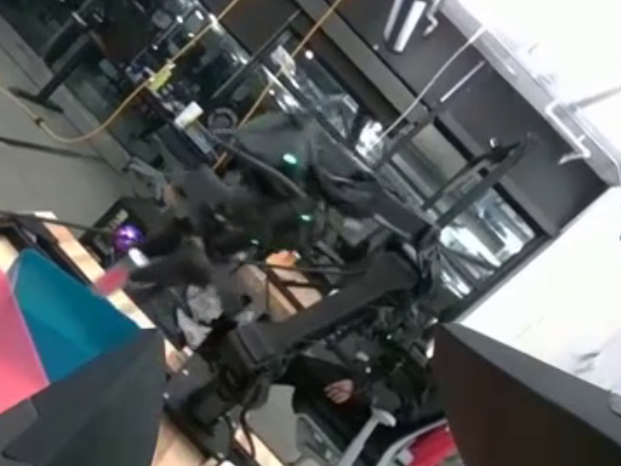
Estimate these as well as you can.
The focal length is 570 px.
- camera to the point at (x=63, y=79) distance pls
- Roughly 3941 millimetres from the viewpoint.
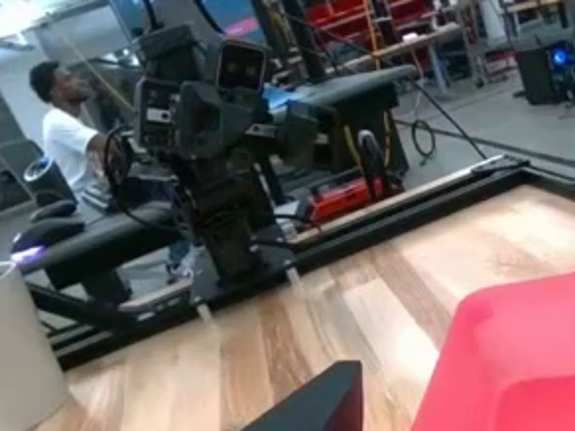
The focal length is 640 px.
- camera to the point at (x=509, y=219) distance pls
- Roughly 672 millimetres from the viewpoint.
